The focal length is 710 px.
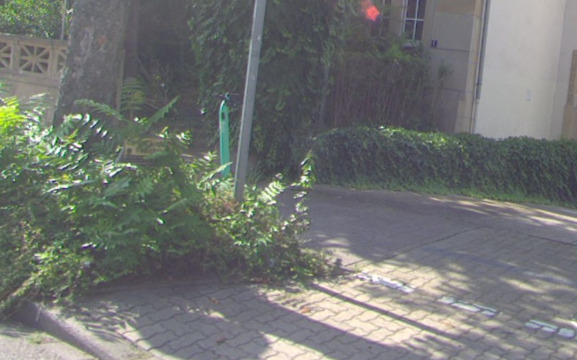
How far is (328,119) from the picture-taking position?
14416 mm

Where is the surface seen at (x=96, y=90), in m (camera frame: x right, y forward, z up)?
(-1.42, 5.88, 0.67)

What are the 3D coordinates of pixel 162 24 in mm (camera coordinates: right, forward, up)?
(-2399, 14664, 2952)

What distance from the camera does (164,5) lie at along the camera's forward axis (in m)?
14.8

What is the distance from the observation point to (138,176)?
576cm

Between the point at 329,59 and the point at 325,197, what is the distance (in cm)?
163

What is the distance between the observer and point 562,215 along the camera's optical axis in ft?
30.9

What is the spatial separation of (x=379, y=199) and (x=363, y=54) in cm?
614

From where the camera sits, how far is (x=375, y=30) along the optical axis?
46.6ft

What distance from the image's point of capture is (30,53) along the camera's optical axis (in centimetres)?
1227

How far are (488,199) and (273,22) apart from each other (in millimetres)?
3891

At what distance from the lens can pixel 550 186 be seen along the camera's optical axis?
441 inches

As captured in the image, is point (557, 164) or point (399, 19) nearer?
point (557, 164)

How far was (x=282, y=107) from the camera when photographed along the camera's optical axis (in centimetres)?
876

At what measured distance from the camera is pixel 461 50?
14.0m

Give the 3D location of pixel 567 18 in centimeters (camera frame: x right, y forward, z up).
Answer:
(749, 1819, 421)

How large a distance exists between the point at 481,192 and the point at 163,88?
17.8 ft

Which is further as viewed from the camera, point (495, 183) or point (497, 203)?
point (495, 183)

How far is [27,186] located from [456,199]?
224 inches

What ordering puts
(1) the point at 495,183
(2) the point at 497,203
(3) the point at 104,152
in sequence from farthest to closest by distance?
1. (1) the point at 495,183
2. (2) the point at 497,203
3. (3) the point at 104,152

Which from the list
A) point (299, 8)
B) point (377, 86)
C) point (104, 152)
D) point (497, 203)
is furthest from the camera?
point (377, 86)

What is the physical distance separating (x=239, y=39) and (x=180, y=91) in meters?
6.58

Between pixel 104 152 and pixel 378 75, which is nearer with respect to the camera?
pixel 104 152
